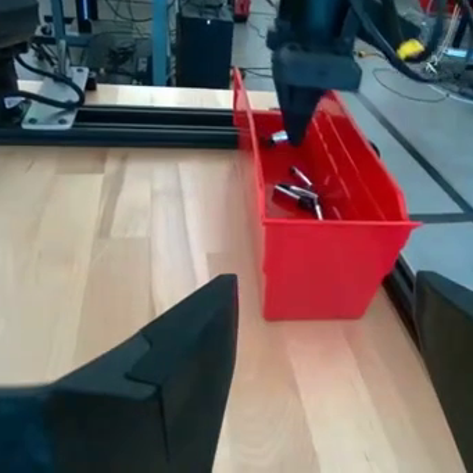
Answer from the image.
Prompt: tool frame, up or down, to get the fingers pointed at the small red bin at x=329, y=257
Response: down

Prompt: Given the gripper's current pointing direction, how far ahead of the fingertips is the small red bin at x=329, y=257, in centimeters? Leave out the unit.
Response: 17.7

